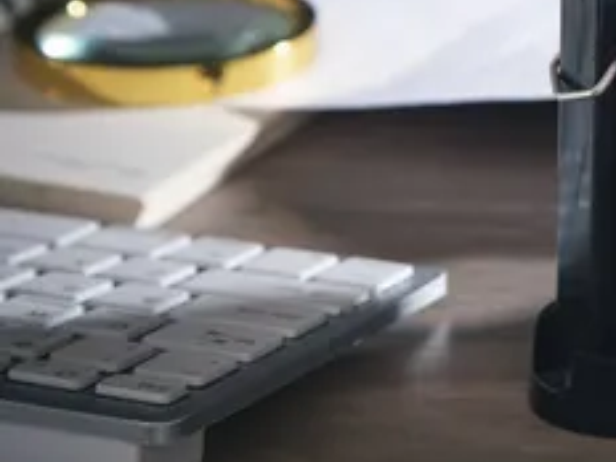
Of the magnifying glass located at (165, 27) and the black vertical post located at (601, 200), the more distant from the viewpoint is the magnifying glass.
